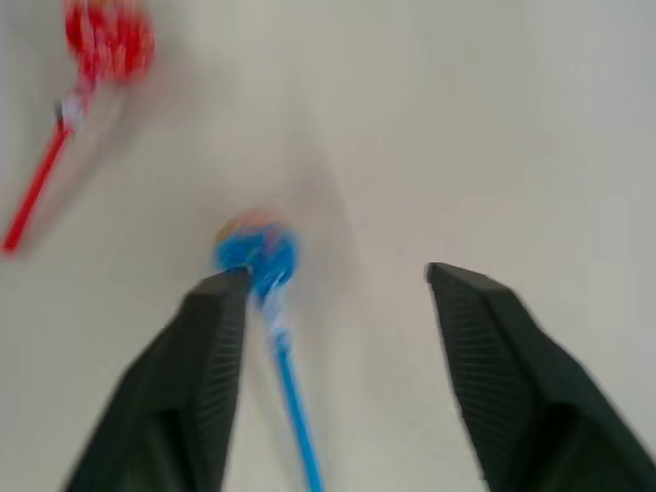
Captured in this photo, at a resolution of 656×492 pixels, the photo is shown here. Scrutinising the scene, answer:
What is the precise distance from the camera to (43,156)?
0.152 meters

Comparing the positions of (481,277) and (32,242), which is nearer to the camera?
(481,277)

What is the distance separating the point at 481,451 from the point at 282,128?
0.142 m

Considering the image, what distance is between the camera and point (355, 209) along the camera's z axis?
16.7 cm

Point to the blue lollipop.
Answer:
(257, 255)

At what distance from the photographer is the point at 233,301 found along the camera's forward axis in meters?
0.081

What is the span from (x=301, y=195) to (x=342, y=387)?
0.252ft

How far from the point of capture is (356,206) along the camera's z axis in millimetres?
168

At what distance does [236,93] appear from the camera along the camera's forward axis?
0.174 metres

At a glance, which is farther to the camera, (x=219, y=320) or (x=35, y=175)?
(x=35, y=175)

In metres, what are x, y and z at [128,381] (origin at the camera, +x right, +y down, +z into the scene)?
(-0.033, 0.023, 0.068)

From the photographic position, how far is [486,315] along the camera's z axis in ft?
0.234

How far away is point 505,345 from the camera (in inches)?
2.61

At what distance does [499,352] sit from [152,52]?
0.173 metres

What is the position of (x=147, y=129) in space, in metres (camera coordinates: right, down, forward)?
(-0.071, -0.047, 0.162)

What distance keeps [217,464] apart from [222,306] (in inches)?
1.15

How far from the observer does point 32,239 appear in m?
0.146
